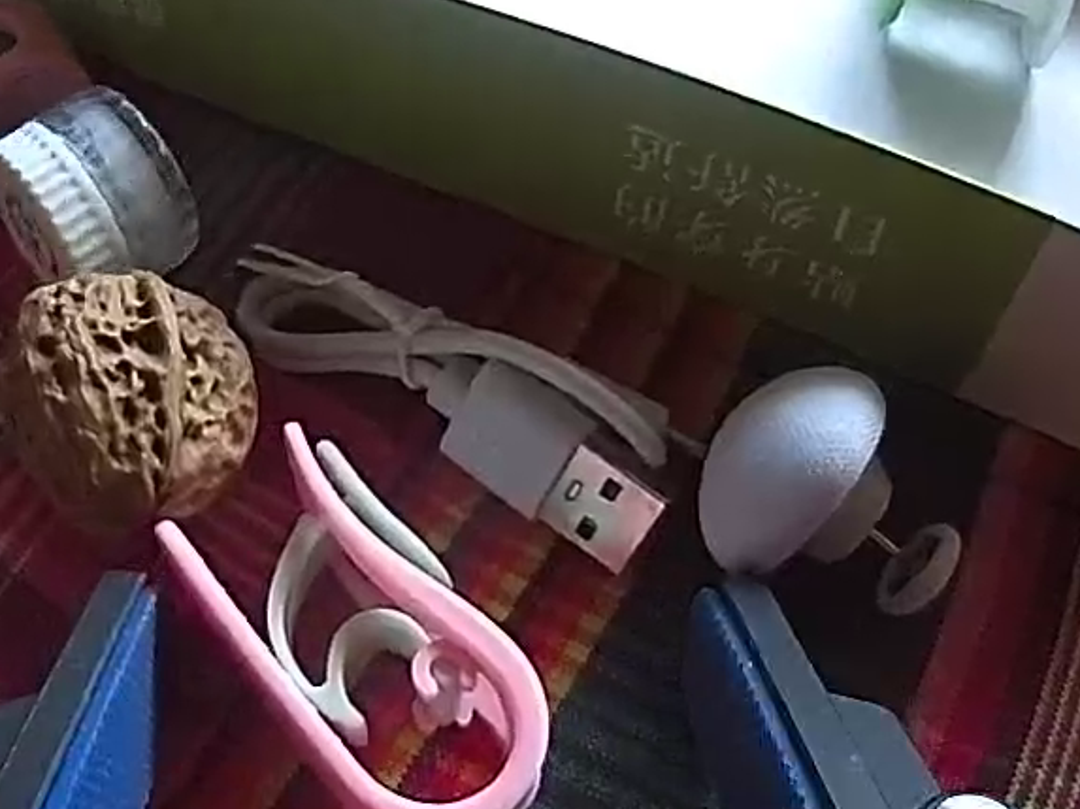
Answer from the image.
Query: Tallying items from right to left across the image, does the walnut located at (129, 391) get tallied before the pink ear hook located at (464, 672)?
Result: No
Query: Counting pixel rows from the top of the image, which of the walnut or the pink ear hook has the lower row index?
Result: The walnut
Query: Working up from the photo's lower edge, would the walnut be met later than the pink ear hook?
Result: Yes
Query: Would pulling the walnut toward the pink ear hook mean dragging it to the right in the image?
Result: Yes
